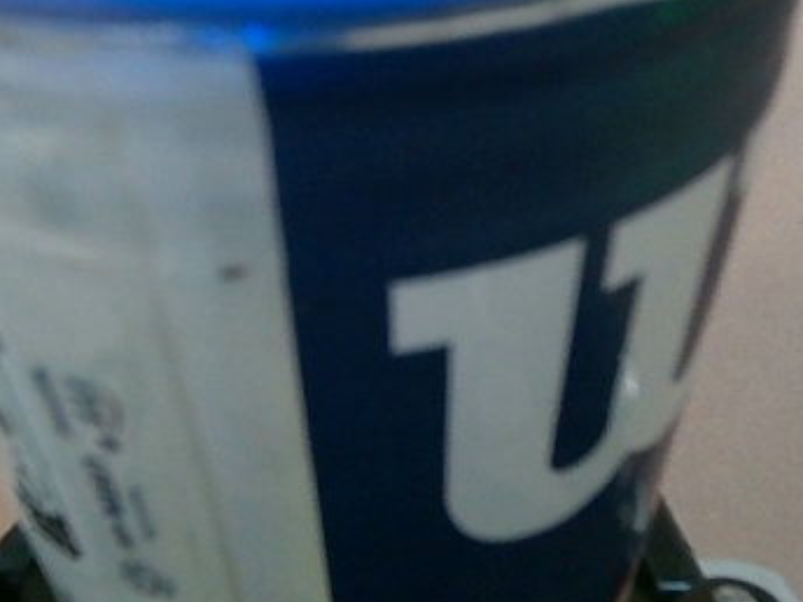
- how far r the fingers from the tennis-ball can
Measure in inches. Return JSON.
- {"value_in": 4.9}
